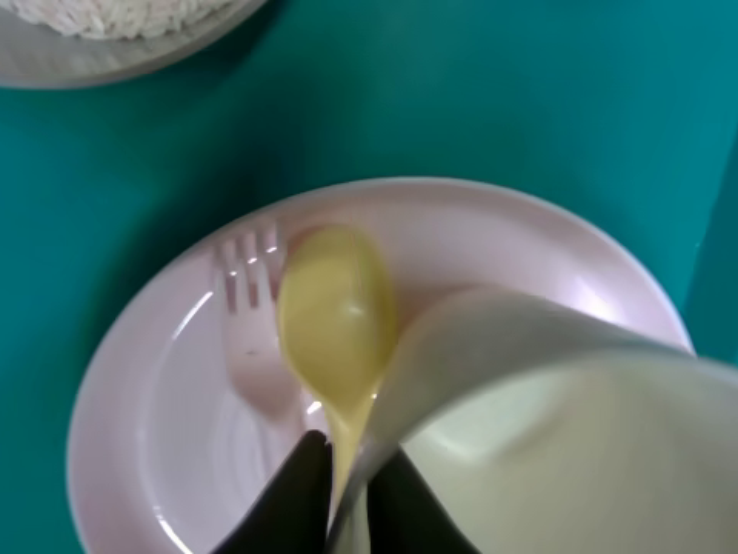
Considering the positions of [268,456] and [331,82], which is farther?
[268,456]

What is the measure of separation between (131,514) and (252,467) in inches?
1.57

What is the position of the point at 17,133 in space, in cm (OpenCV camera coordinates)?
(-9.1, -3.7, 12.5)

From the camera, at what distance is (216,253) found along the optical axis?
0.123 meters

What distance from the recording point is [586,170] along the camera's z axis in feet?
0.466

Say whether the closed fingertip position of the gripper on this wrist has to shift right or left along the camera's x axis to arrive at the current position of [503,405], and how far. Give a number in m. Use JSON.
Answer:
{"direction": "right", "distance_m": 0.041}

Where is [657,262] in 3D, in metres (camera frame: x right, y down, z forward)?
(0.087, -0.004, 0.154)

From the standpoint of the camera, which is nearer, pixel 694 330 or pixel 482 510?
pixel 482 510

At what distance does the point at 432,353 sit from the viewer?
13.8 centimetres

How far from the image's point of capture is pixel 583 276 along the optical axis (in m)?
0.138

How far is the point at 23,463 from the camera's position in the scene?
0.157 m

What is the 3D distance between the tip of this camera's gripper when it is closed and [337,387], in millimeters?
47

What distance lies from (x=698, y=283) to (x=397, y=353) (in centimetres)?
9.7

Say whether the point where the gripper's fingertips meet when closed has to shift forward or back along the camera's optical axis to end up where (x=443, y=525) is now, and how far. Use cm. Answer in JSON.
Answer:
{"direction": "back", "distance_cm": 3.4}

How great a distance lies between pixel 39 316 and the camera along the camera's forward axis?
141 millimetres

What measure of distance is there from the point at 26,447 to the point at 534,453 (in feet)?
0.510

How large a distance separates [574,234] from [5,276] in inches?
6.17

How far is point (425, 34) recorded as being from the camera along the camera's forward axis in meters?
0.127

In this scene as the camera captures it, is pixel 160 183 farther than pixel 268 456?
No

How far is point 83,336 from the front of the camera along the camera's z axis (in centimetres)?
14.4

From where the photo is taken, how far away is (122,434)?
0.142 metres

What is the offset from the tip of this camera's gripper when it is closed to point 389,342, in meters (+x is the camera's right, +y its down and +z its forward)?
(0.010, -0.015, 0.048)

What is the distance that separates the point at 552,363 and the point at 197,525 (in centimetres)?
12.5

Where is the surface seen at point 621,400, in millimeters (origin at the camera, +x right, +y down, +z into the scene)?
(60, 30, 121)

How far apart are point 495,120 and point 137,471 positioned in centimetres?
14.6
